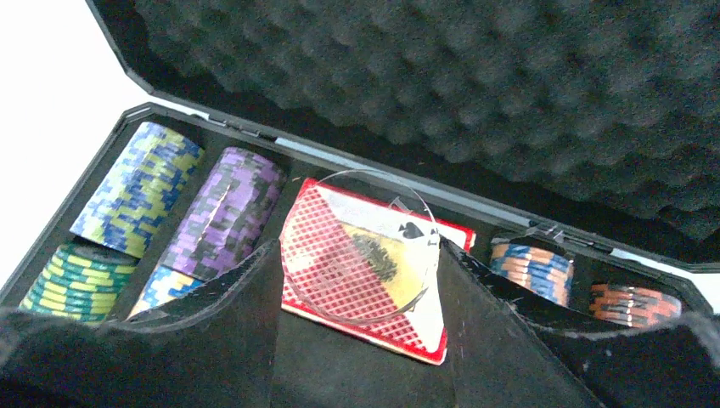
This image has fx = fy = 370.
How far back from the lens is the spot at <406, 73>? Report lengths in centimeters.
17.0 centimeters
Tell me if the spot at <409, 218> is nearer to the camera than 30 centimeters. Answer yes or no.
Yes
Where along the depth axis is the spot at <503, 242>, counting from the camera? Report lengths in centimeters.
18.2 centimeters
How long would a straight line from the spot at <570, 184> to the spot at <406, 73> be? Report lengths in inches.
3.9 inches
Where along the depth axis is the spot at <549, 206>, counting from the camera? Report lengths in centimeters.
18.7 centimeters
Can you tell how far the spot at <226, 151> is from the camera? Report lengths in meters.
0.190 meters
